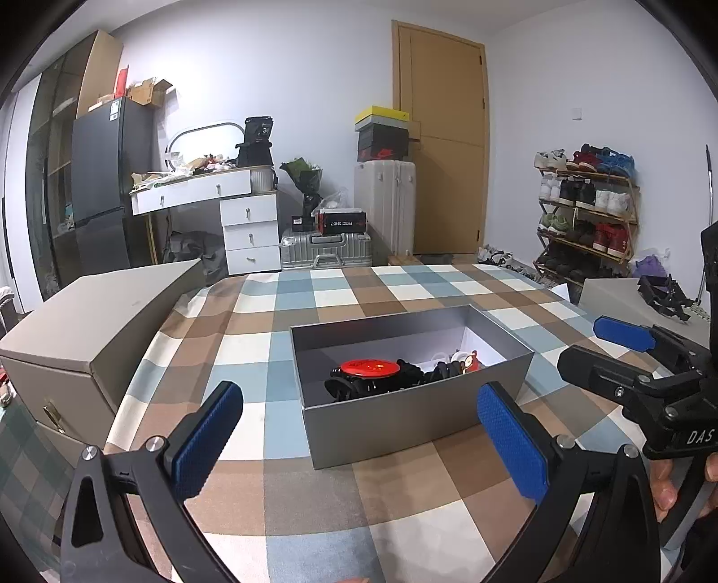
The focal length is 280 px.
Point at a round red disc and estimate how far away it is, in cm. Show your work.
Location: (369, 367)
Edges: (340, 368), (400, 368)
Size in pixels = 400 - 340 = 60 px
Physical size: about 4.3 cm
Distance = focal length * physical size / size in pixels = 280 * 4.3 / 60 = 20.1 cm
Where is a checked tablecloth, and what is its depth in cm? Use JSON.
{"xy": [323, 493], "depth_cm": 15.1}
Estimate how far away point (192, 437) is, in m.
0.065
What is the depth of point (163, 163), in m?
1.467
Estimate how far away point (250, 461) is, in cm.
16.9
